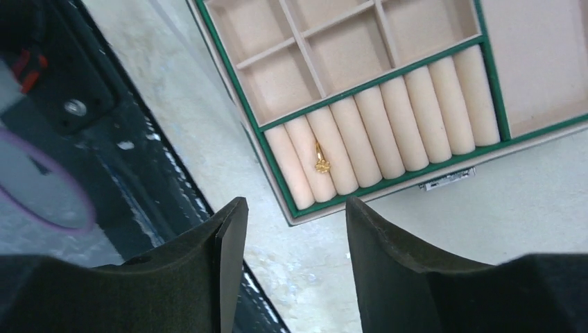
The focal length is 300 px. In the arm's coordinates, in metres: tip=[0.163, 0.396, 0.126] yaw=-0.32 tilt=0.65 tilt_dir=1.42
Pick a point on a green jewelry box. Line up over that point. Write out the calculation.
Green jewelry box: at (309, 55)
Going straight down, the gripper lands at: (308, 170)
Offset right in the picture ≈ -0.001 m
Offset up in the picture ≈ 0.075 m
Picture right, in the arm's axes = (cos(yaw), sin(yaw)) = (cos(-0.32), sin(-0.32)) = (0.949, -0.315)
Picture up, in the arm's axes = (-sin(yaw), cos(yaw)) = (0.315, 0.949)
Move = offset right × picture right + offset up × picture up = -0.001 × (0.949, -0.315) + 0.075 × (0.315, 0.949) = (0.023, 0.071) m
Target = tip + move = (0.163, 0.396) + (0.023, 0.071) = (0.186, 0.467) m
Distance to move = √(0.023² + 0.071²) = 0.075 m
Lined up before moving (within 0.02 m)? 0.075 ≥ 0.02, so no
